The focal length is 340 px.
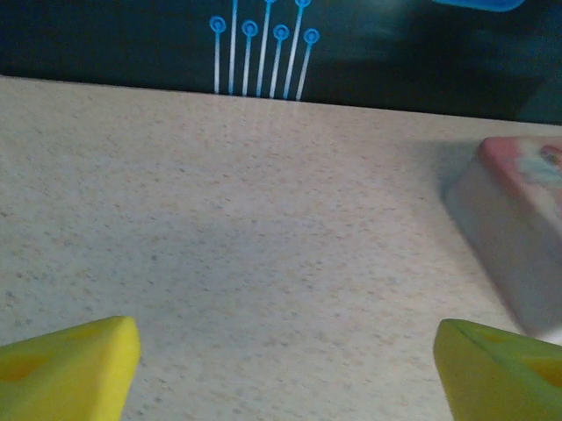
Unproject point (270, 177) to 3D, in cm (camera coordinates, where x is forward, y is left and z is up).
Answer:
(37.0, 1.2, 3.5)

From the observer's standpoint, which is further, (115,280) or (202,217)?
(202,217)

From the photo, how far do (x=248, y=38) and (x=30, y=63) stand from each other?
27.3cm

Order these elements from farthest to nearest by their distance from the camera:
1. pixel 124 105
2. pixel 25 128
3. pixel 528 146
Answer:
pixel 124 105
pixel 25 128
pixel 528 146

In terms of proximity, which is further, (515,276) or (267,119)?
(267,119)

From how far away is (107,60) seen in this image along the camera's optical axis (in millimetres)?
425

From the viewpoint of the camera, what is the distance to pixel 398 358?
0.877 feet

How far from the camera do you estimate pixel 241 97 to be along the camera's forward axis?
0.457 m

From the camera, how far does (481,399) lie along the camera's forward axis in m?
0.072

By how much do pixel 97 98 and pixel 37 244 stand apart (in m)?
0.210

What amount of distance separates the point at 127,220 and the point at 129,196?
29mm

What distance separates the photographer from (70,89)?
0.415 m

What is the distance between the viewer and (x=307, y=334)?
0.268 meters

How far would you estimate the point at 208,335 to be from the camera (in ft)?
0.842

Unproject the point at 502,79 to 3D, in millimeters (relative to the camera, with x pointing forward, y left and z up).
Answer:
(487, -319, 188)

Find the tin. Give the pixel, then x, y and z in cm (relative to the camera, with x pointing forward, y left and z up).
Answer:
(519, 238), at (29.6, -20.9, -2.5)

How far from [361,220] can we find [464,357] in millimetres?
277

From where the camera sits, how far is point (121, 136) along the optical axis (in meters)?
0.377
